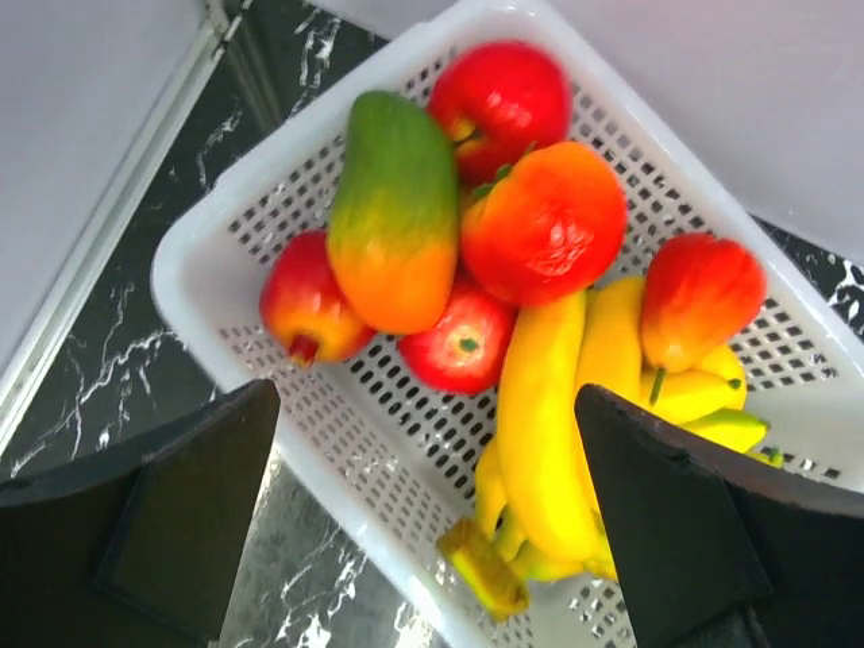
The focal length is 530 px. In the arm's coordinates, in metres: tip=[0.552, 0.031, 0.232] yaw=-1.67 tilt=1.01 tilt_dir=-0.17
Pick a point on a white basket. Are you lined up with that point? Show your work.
White basket: at (382, 446)
Where the gripper would land, going straight down: (397, 399)
Error right in the picture ~ -0.009 m
Error up in the picture ~ -0.029 m
Picture right, in the arm's axes = (cos(yaw), sin(yaw)) = (cos(-1.67), sin(-1.67)) = (-0.099, -0.995)
Picture up, in the arm's axes = (-sin(yaw), cos(yaw)) = (0.995, -0.099)
Move = error right * picture right + error up * picture up = -0.009 * (-0.099, -0.995) + (-0.029) * (0.995, -0.099) = (-0.028, 0.012) m
Goal = tip + move = (0.552, 0.031) + (-0.028, 0.012) = (0.524, 0.043) m
Distance to move = sqrt((-0.028)**2 + 0.012**2) = 0.030 m
Lined up (within 0.02 m)? 0.030 >= 0.02, so no
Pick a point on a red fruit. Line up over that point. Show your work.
Red fruit: at (502, 100)
Where the gripper would land, going straight down: (397, 399)
Error right in the picture ~ 0.046 m
Error up in the picture ~ 0.153 m
Picture right, in the arm's axes = (cos(yaw), sin(yaw)) = (cos(-1.67), sin(-1.67)) = (-0.099, -0.995)
Picture up, in the arm's axes = (-sin(yaw), cos(yaw)) = (0.995, -0.099)
Move = error right * picture right + error up * picture up = 0.046 * (-0.099, -0.995) + 0.153 * (0.995, -0.099) = (0.148, -0.061) m
Goal = tip + move = (0.552, 0.031) + (0.148, -0.061) = (0.700, -0.030) m
Distance to move = sqrt(0.148**2 + (-0.061)**2) = 0.160 m
Lined up to begin with (within 0.02 m)? 0.160 >= 0.02, so no
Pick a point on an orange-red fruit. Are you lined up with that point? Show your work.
Orange-red fruit: at (706, 284)
Where the gripper would land, going straight down: (397, 399)
Error right in the picture ~ 0.150 m
Error up in the picture ~ 0.059 m
Picture right, in the arm's axes = (cos(yaw), sin(yaw)) = (cos(-1.67), sin(-1.67)) = (-0.099, -0.995)
Picture up, in the arm's axes = (-sin(yaw), cos(yaw)) = (0.995, -0.099)
Move = error right * picture right + error up * picture up = 0.150 * (-0.099, -0.995) + 0.059 * (0.995, -0.099) = (0.044, -0.155) m
Goal = tip + move = (0.552, 0.031) + (0.044, -0.155) = (0.596, -0.124) m
Distance to move = sqrt(0.044**2 + (-0.155)**2) = 0.161 m
Lined up (within 0.02 m)? 0.161 >= 0.02, so no
